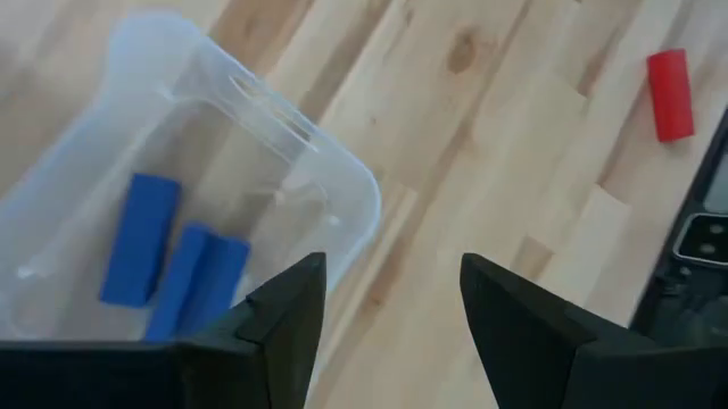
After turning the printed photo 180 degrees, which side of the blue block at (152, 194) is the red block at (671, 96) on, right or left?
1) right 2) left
2
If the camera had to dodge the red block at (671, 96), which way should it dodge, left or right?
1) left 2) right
1
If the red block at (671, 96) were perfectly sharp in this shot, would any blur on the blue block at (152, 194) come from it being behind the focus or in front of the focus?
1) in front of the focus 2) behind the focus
1
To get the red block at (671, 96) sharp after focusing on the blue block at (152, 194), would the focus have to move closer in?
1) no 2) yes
1
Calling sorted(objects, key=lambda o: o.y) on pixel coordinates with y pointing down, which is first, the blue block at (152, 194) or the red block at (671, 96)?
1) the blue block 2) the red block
2
